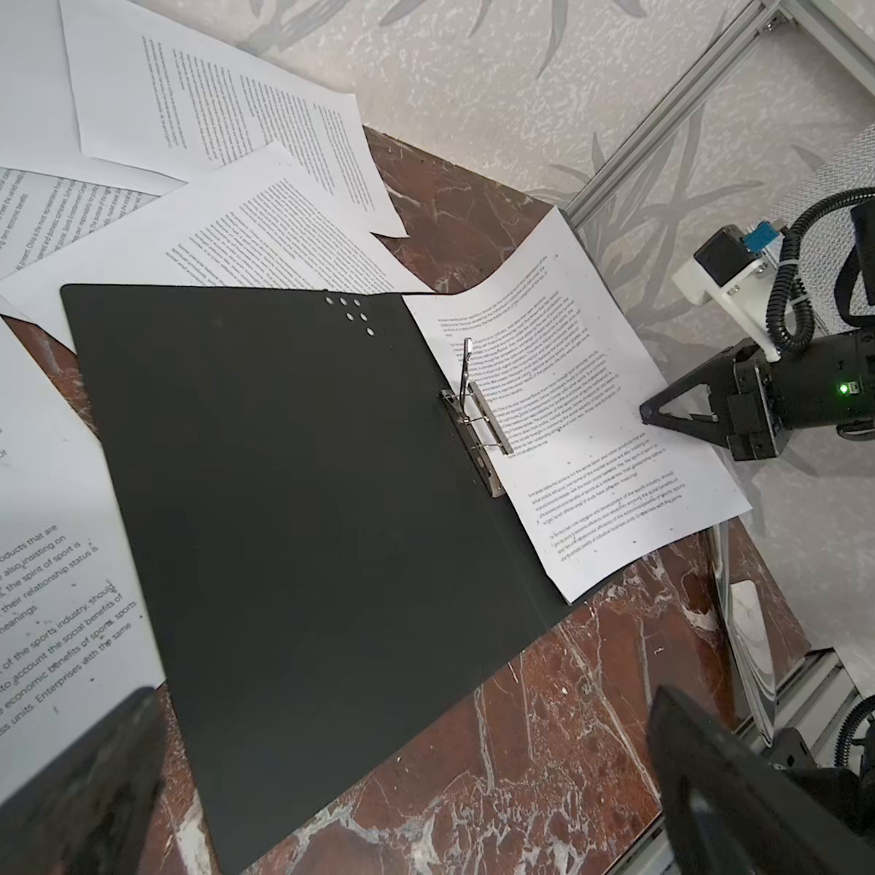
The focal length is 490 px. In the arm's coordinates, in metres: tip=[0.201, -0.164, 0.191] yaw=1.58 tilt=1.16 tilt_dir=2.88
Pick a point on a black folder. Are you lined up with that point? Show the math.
Black folder: pixel (347, 588)
Where the gripper would land if lowered straight down: (185, 774)
Gap right in the picture ≈ 0.075 m
Gap up in the picture ≈ 0.092 m
Picture right, in the arm's axes = (cos(yaw), sin(yaw)) = (cos(1.58), sin(1.58)) = (-0.009, 1.000)
Picture up, in the arm's axes = (-sin(yaw), cos(yaw)) = (-1.000, -0.009)
Move = gap right × picture right + gap up × picture up = 0.075 × (-0.009, 1.000) + 0.092 × (-1.000, -0.009) = (-0.093, 0.074) m
Target = tip + move = (0.201, -0.164) + (-0.093, 0.074) = (0.108, -0.090) m
Length of the move = √((-0.093)² + 0.074²) = 0.119 m
Lined up (within 0.02 m)? 0.119 ≥ 0.02, so no
